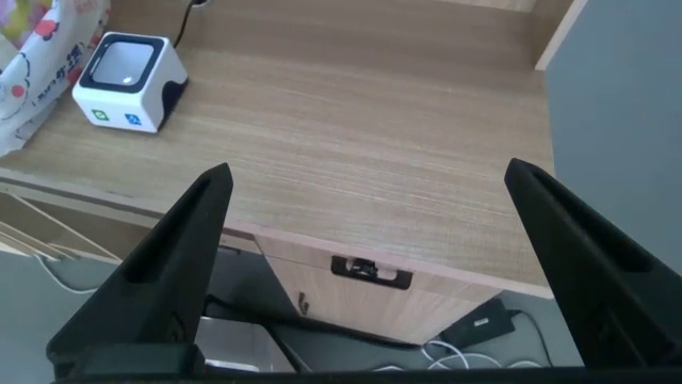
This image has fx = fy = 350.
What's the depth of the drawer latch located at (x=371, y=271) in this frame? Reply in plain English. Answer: The depth of the drawer latch located at (x=371, y=271) is 428 mm.
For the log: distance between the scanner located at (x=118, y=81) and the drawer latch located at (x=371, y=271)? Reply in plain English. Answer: The scanner located at (x=118, y=81) and the drawer latch located at (x=371, y=271) sit about 392 mm from each other.
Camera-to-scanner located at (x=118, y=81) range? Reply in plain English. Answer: The scanner located at (x=118, y=81) is at a depth of 428 mm.
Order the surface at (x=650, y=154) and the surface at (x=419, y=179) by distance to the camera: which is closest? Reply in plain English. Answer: Out of the surface at (x=650, y=154) and the surface at (x=419, y=179), closest to the camera is the surface at (x=419, y=179).
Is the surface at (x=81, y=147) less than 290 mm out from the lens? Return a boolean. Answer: False
